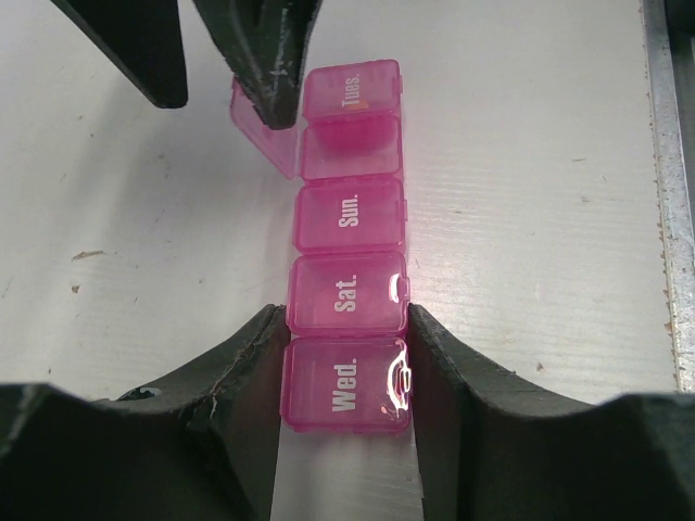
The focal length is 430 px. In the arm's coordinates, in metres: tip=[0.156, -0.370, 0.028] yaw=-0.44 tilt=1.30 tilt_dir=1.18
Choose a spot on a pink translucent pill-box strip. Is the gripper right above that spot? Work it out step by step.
Pink translucent pill-box strip: pixel (343, 384)
Spot straight below the gripper: (348, 316)
Offset right in the picture ≈ 0.001 m
Offset up in the picture ≈ -0.026 m
Picture right, in the arm's axes = (cos(yaw), sin(yaw)) = (cos(-0.44), sin(-0.44)) = (0.905, -0.426)
Picture up, in the arm's axes = (-sin(yaw), cos(yaw)) = (0.426, 0.905)
Move = offset right × picture right + offset up × picture up = 0.001 × (0.905, -0.426) + (-0.026) × (0.426, 0.905) = (-0.010, -0.024) m
Target = tip + move = (0.156, -0.370) + (-0.010, -0.024) = (0.146, -0.394) m
Distance to move = √((-0.010)² + (-0.024)²) = 0.026 m
Lined up (within 0.02 m)? 0.026 ≥ 0.02, so no
